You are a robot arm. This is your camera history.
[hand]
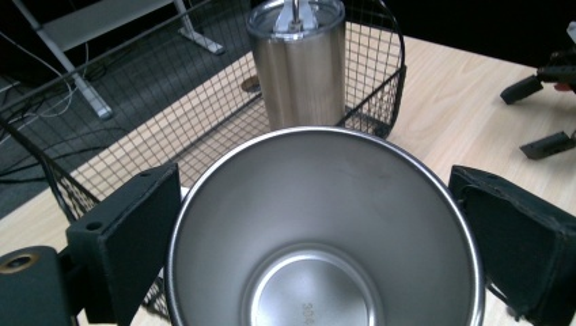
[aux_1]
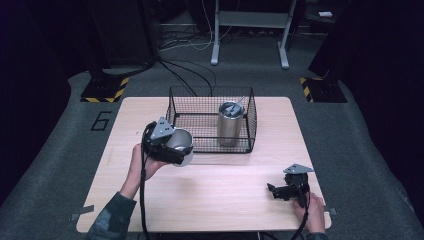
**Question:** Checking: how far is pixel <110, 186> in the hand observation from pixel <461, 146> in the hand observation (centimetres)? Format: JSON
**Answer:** {"value_cm": 45.1}

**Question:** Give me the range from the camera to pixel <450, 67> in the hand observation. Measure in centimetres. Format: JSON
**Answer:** {"value_cm": 45.9}

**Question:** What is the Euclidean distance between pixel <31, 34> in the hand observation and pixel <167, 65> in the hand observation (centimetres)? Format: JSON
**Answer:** {"value_cm": 62.4}

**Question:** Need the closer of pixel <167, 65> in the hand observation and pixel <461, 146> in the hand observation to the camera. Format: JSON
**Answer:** {"value": "pixel <461, 146> in the hand observation"}

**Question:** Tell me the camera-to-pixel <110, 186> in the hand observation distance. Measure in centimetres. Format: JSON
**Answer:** {"value_cm": 39.0}

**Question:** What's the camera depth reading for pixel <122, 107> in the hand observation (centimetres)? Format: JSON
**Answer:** {"value_cm": 154.0}

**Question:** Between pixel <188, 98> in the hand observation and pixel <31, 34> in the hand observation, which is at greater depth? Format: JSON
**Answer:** {"value": "pixel <31, 34> in the hand observation"}

